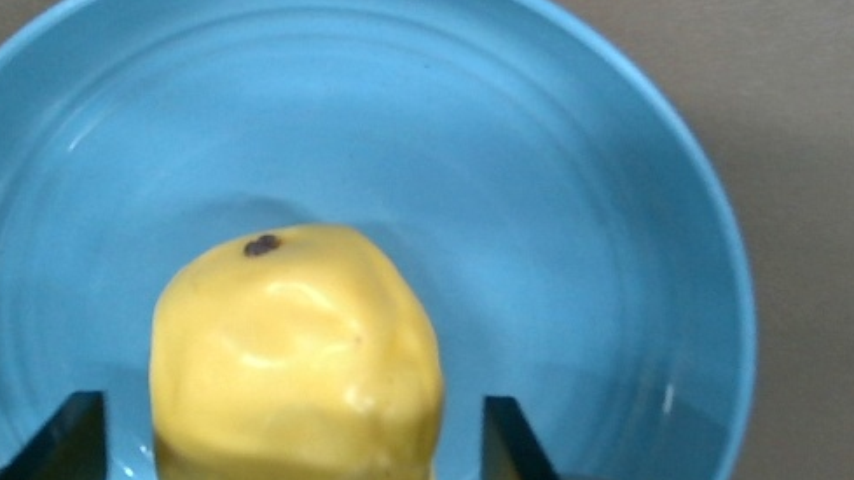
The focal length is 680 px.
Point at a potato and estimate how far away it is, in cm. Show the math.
Pixel: (297, 404)
Endpoints: (152, 404), (442, 404)
Apparent span = 442 - 152 = 290 px
True span ≈ 5.9 cm
Distance = focal length * true span / apparent span = 680 * 5.9 / 290 = 13.8 cm
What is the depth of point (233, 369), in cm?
12.7
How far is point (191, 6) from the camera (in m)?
0.14
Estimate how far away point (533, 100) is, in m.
0.15
